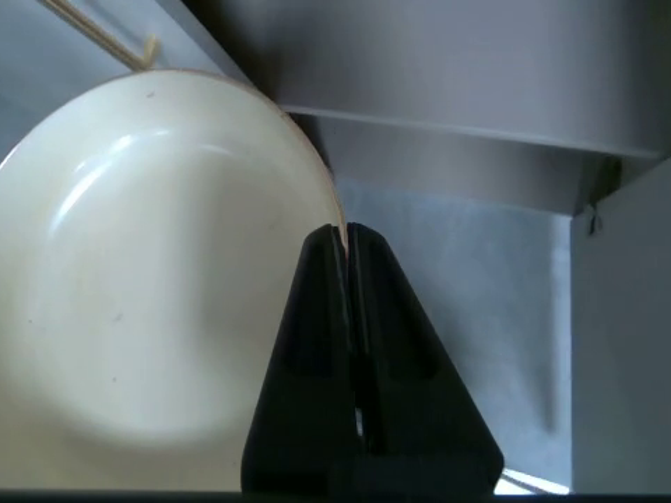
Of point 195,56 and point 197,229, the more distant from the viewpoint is point 195,56.
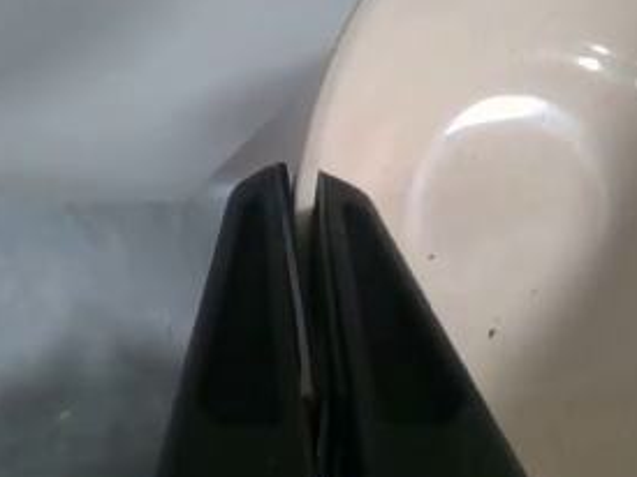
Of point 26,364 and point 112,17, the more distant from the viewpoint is point 26,364.
